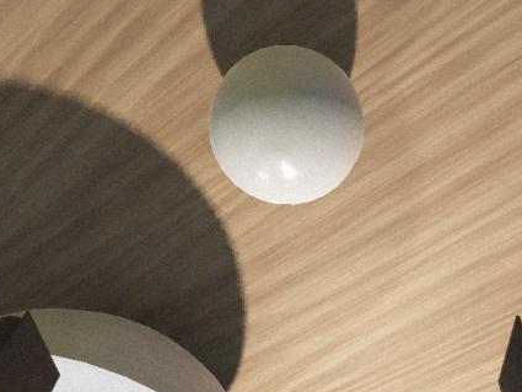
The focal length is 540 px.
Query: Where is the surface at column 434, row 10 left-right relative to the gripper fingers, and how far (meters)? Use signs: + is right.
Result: 0.049
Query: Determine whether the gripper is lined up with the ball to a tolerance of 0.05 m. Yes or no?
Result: yes
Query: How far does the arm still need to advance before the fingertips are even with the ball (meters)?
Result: 0.075
